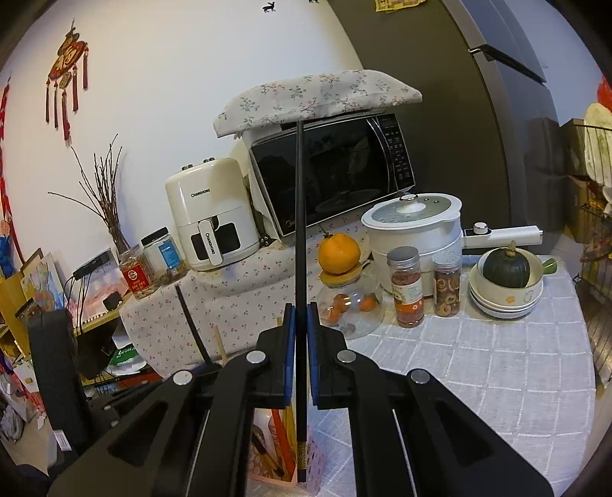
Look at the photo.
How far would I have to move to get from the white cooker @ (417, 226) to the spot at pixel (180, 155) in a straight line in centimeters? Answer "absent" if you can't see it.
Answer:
Between the white cooker @ (417, 226) and the spot at pixel (180, 155), the distance is 81.0cm.
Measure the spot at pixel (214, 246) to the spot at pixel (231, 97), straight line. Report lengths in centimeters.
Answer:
The 3D distance between the spot at pixel (214, 246) and the spot at pixel (231, 97) comes to 60.8cm.
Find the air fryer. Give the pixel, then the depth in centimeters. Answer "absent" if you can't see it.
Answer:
(210, 214), 57.7cm
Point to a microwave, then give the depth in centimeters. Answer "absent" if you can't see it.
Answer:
(337, 172), 57.9cm
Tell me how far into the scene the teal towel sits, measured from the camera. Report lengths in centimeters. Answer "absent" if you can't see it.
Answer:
absent
